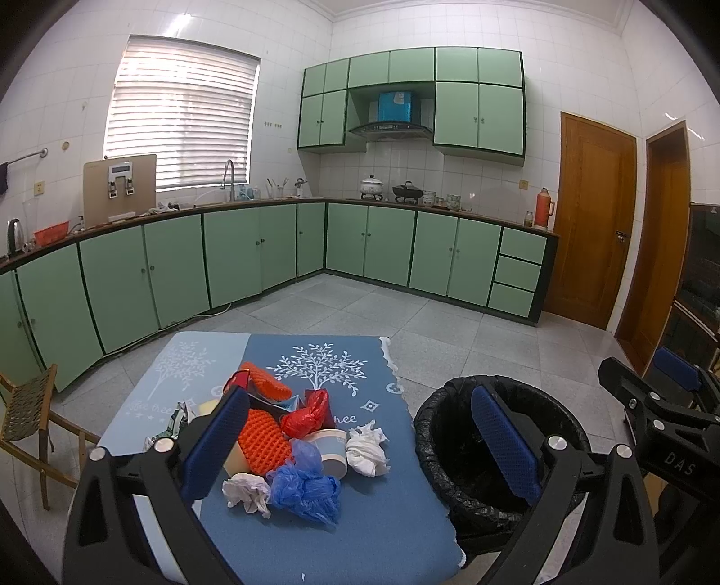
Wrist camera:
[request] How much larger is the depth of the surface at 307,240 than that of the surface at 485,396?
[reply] Relative to the camera, the surface at 307,240 is deeper than the surface at 485,396 by 2.35 m.
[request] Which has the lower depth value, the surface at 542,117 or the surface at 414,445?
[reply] Comparing the surface at 542,117 and the surface at 414,445, the smaller distance from the camera belongs to the surface at 414,445.
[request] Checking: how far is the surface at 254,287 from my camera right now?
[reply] The surface at 254,287 sits 2.05 m from the camera.
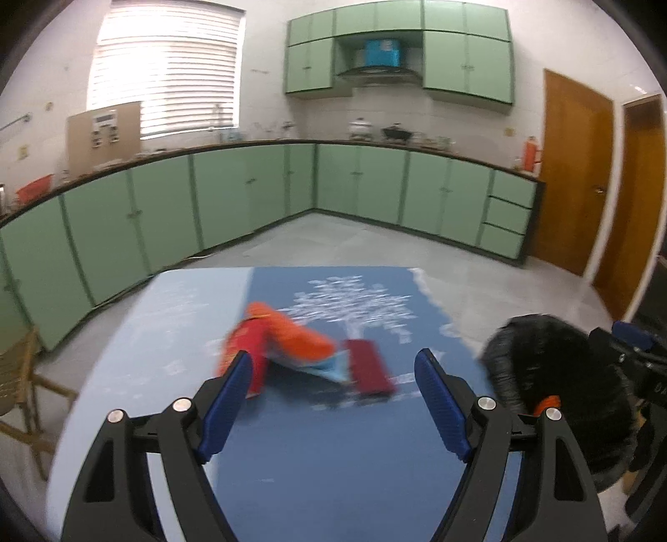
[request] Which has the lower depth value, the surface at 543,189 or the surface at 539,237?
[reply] Comparing the surface at 543,189 and the surface at 539,237, the smaller distance from the camera belongs to the surface at 543,189.
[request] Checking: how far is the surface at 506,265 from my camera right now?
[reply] The surface at 506,265 sits 1.73 m from the camera.
